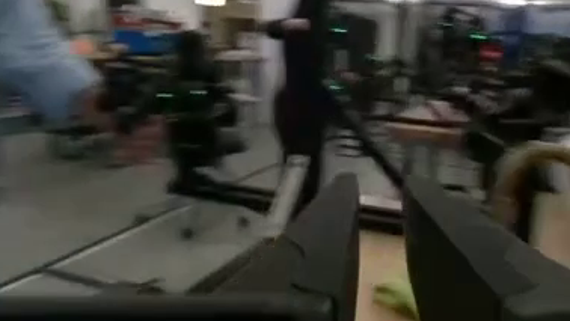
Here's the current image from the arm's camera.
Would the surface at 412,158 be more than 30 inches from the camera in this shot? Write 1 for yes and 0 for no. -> 1
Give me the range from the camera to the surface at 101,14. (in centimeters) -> 457 centimeters
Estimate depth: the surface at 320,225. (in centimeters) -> 8 centimeters
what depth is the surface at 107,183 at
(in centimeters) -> 377 centimeters
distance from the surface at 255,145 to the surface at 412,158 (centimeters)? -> 191 centimeters
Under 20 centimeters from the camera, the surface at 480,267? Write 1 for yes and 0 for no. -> 1
